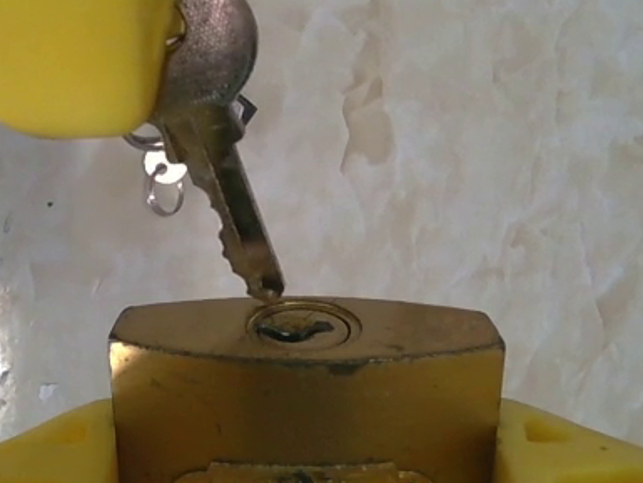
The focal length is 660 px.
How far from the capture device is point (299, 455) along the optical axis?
0.255ft

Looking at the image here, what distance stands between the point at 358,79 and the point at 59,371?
0.582ft

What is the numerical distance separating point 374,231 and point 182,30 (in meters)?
0.25

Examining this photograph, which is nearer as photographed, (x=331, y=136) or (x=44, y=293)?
(x=44, y=293)

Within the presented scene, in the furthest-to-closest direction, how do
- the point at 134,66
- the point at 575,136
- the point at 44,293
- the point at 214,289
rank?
the point at 575,136, the point at 214,289, the point at 44,293, the point at 134,66

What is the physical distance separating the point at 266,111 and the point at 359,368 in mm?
216

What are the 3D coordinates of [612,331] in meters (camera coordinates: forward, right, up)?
(0.397, 0.169, -0.052)

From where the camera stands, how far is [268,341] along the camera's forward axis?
80 mm

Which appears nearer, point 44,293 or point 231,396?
point 231,396

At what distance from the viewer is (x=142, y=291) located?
26.8 cm

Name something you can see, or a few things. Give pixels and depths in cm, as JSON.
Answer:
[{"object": "brass padlock", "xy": [308, 403], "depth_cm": 7.6}, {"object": "key", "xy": [222, 177], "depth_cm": 8.1}]

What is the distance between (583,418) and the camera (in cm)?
39.9

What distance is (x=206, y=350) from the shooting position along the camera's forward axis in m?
0.08

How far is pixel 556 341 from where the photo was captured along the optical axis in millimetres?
378

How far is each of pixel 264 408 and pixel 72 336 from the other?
20.6cm

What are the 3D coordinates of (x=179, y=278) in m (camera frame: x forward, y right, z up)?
(0.274, -0.060, -0.015)

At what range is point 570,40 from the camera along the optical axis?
345 millimetres

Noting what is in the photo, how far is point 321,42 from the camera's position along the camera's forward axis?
28.3cm
